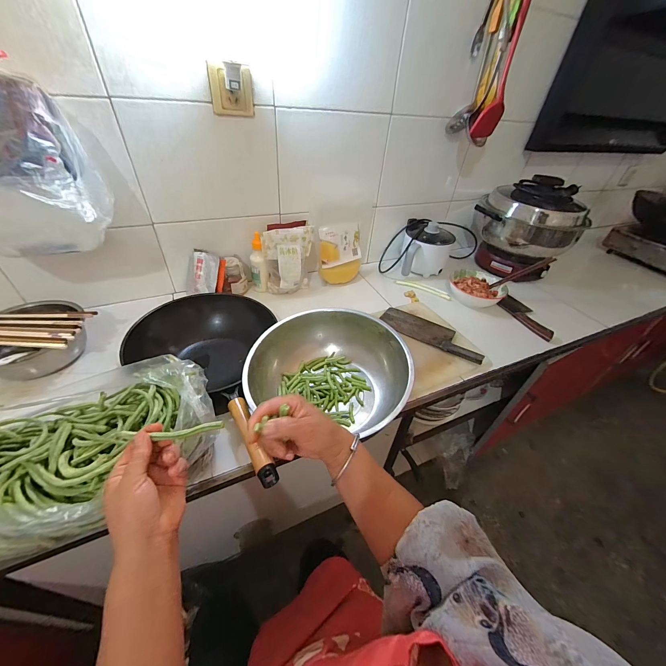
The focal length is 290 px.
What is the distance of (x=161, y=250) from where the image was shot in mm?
780

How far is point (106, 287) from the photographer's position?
2.468 ft

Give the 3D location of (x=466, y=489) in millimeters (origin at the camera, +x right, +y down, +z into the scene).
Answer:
(551, 648, 1203)

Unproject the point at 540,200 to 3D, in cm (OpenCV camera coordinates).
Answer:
(67.7, -43.3, 95.0)

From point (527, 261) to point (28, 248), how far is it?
1324 mm

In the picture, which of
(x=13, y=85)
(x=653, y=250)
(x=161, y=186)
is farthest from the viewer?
(x=653, y=250)

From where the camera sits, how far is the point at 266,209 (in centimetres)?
83.2

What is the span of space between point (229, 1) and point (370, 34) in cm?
31.8

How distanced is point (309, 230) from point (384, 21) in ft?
1.62

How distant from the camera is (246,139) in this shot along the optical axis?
70.8 centimetres

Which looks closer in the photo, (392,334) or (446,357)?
(392,334)

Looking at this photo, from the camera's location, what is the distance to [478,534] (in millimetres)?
379

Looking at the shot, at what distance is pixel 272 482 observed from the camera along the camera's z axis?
16.91 inches

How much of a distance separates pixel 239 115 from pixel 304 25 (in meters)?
0.23

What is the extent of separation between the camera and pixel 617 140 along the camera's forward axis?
1.26 metres

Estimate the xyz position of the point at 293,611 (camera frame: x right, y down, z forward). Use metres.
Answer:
(-0.075, 0.534, 0.557)

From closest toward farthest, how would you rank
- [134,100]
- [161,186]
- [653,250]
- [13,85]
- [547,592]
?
1. [13,85]
2. [134,100]
3. [161,186]
4. [547,592]
5. [653,250]

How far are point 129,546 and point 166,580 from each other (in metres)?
0.05

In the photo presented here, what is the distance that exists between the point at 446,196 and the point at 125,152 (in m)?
0.98

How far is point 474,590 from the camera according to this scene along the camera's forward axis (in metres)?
0.29

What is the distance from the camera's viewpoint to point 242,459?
51.3 centimetres

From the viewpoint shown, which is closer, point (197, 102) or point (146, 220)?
point (197, 102)

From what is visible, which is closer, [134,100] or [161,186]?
[134,100]
